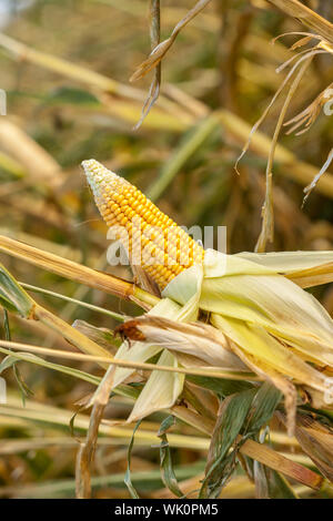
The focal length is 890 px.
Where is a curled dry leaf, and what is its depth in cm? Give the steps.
Position in the image: (184, 339)
Edge pixels: (122, 324), (245, 366)
Apparent size = √((245 − 122)² + (366 − 324)²) = 130 px
Physical size ≈ 10.8 cm
Distance from the camera = focal length × physical size / apparent size = 890 × 10.8 / 130 = 73.9 cm
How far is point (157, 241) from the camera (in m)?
0.79
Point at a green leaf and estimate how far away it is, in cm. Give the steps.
Position in the image: (232, 427)
Edge pixels: (200, 497), (265, 382)
Apparent size = √((265 − 200)² + (497 − 382)²) = 132 px
Physical size ≈ 11.5 cm
Distance from the camera = focal length × physical size / apparent size = 890 × 11.5 / 132 = 77.5 cm
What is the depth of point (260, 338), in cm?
76.4
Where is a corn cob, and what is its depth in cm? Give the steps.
Position in the image: (142, 226)
Edge pixels: (82, 162), (182, 269)
Apparent size = √((182 − 82)² + (269 − 162)²) = 146 px
Physical size ≈ 13.2 cm
Distance from the camera = focal length × physical size / apparent size = 890 × 13.2 / 146 = 80.5 cm
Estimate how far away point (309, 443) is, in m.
0.79
